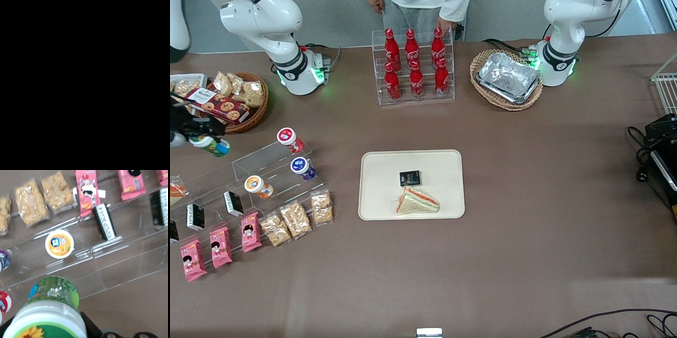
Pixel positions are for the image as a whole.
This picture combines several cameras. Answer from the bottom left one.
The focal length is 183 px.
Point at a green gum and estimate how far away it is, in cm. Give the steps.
Location: (47, 329)
Edges: (11, 321), (83, 321)
Span in the image = 83 - 11 = 72 px
Actual span ~ 4.6 cm
Distance = focal length * actual span / span in the image = 183 * 4.6 / 72 = 11.7 cm
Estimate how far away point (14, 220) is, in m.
0.51
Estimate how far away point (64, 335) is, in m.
0.11
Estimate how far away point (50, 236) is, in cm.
34.7
